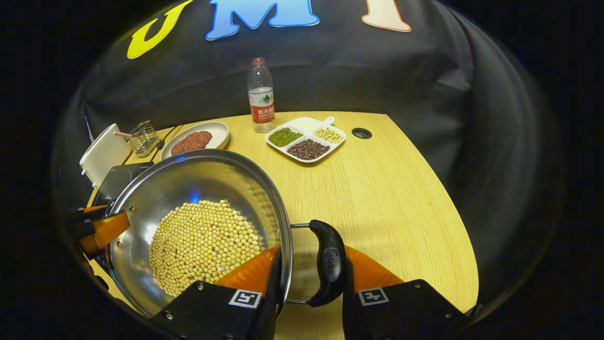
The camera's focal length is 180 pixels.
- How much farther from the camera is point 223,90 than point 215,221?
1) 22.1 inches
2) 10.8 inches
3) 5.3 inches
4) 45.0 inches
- 2
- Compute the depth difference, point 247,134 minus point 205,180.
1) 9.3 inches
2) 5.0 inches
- 1
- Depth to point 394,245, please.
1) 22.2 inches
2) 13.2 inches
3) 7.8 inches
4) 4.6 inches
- 3
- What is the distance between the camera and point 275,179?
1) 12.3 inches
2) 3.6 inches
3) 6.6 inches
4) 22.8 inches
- 1
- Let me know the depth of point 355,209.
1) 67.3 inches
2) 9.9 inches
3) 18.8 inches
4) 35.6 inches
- 2
